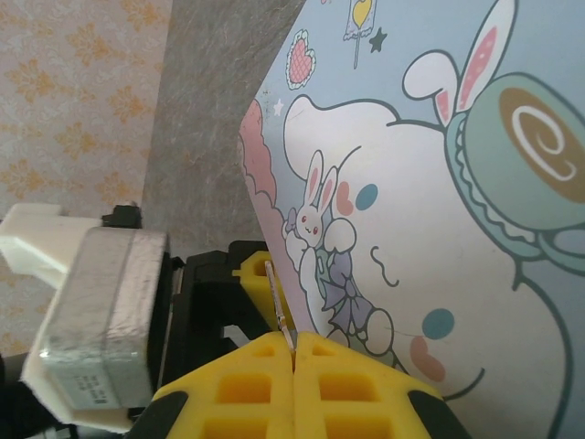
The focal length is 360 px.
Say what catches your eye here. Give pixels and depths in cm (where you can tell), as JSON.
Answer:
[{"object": "key", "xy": [281, 312]}, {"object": "grey block", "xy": [101, 320], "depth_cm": 8.8}, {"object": "tin", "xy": [439, 230], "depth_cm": 7.5}]

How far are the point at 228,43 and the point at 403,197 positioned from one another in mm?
325

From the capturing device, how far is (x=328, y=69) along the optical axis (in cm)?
10.8

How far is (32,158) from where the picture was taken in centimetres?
52.3

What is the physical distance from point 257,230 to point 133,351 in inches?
7.62

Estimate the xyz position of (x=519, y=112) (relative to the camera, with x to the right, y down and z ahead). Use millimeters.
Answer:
(40, -19, 64)

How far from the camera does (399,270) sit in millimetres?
82

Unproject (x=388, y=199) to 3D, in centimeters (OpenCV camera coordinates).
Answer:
(2.2, -0.4, 8.6)

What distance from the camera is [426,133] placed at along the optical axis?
3.10 inches

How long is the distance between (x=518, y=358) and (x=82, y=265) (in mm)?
103

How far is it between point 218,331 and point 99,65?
0.530 metres

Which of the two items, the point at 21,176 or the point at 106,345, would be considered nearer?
the point at 106,345

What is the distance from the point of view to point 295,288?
0.392ft

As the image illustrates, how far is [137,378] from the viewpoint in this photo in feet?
0.304

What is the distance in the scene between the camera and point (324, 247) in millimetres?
105

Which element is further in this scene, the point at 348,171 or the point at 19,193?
the point at 19,193

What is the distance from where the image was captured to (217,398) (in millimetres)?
66

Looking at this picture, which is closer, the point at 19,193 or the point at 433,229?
the point at 433,229
